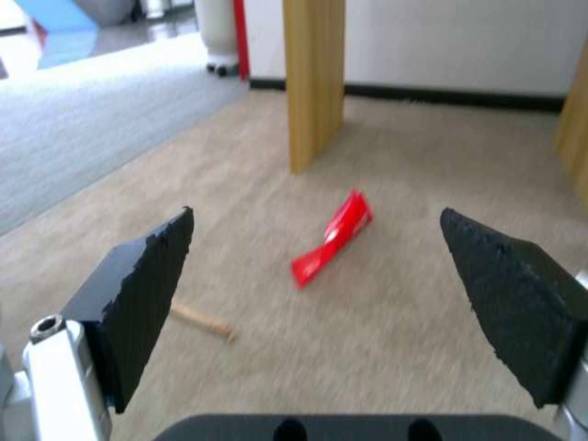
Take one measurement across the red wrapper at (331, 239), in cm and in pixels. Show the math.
Actual size ≈ 20.6 cm
Opposite edges: (297, 281), (365, 201)
Size in the image = √((365 - 297)² + (281 - 201)²) = 105 px
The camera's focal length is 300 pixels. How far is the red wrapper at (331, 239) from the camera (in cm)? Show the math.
Depth = focal length · actual size / size in the image = 300 · 20.6 / 105 = 58.9 cm
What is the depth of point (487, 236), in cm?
9.7
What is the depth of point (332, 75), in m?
0.959
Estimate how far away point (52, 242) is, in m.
0.679
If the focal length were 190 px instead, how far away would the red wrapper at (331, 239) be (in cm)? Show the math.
Depth = focal length · actual size / size in the image = 190 · 20.6 / 105 = 37.3 cm
